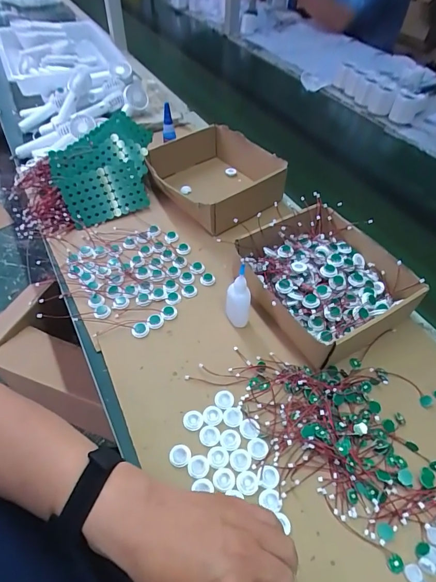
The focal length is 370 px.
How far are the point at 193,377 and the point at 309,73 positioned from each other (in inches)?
43.41

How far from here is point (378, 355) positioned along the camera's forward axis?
49.4cm

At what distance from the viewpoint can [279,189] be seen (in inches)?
26.77

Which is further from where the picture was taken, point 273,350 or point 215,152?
point 215,152

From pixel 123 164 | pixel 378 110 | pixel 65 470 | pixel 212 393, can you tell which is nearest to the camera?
pixel 65 470

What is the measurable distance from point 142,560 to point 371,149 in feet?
3.328

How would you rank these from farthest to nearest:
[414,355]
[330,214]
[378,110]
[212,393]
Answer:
1. [378,110]
2. [330,214]
3. [414,355]
4. [212,393]

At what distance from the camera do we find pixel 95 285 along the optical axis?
55.3cm

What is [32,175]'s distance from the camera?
2.191 ft

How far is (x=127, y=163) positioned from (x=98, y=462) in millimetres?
527

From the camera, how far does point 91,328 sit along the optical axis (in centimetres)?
49.6

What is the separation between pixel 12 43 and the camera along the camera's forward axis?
3.814 ft

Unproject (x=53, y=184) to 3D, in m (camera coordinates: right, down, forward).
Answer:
(-0.287, -0.186, 0.640)

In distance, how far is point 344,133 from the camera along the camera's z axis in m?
1.089

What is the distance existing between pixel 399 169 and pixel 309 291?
60.3 cm

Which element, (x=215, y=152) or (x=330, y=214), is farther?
(x=215, y=152)

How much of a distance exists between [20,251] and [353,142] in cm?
140.5

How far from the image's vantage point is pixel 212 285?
56.6 centimetres

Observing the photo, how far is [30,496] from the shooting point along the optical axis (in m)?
0.309

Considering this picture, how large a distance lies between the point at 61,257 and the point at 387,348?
0.506m

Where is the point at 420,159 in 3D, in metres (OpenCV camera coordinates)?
(0.479, -0.310, 0.868)

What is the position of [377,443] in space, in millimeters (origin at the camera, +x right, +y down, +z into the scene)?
(178, 170, 410)

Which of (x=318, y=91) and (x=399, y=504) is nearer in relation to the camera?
(x=399, y=504)
